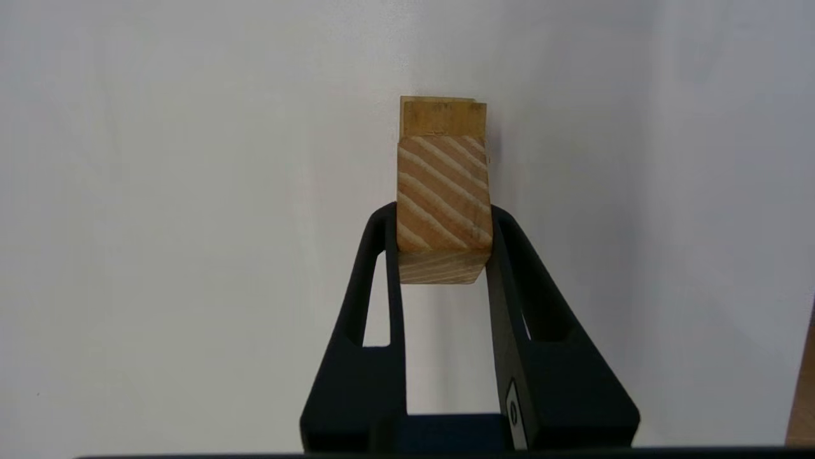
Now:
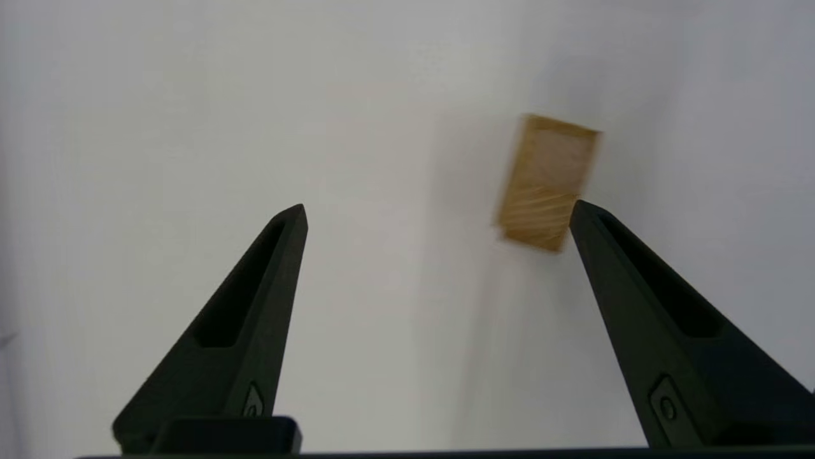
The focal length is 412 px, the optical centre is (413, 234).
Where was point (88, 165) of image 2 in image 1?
out of view
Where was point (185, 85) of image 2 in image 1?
[24, 142]
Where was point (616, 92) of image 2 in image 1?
[508, 47]
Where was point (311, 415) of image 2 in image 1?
out of view
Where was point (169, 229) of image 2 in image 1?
[62, 305]
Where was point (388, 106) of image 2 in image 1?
[253, 119]
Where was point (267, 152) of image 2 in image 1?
[138, 200]
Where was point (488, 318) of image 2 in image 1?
[427, 334]
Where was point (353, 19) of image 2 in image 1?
[185, 25]
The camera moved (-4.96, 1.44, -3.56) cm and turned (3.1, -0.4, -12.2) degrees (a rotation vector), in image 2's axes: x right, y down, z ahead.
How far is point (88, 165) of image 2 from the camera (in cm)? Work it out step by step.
Match in image 1: out of view, so can't triangulate
Depth: about 29.2 cm
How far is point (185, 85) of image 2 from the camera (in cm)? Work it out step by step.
Match in image 1: (24, 142)
Lens distortion: small
Without the rotation = (24, 142) rotated by (-3.1, 0.4, 12.2) degrees = (61, 88)
Parallax in x = 61 - 185 = -124 px
Pixels from centre = 61 - 413 = -352 px
Depth = (focal length * move right - pixels from centre * move ahead) / parallax = (412 * (-4.96) - (-352) * (-3.56)) / (-124) = (-2043.52 - 1253.12) / (-124) = -3296.64 / (-124) = 26.6 cm
